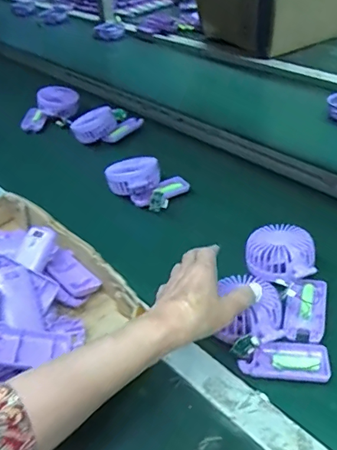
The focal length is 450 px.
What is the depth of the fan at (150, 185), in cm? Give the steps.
Endpoints: (111, 164), (167, 207)
Physical size ≈ 11.9 cm
Size in the image = sqrt((167 - 111)^2 + (207 - 164)^2) = 71 px
Distance = focal length * physical size / size in the image = 450 * 11.9 / 71 = 75.4 cm
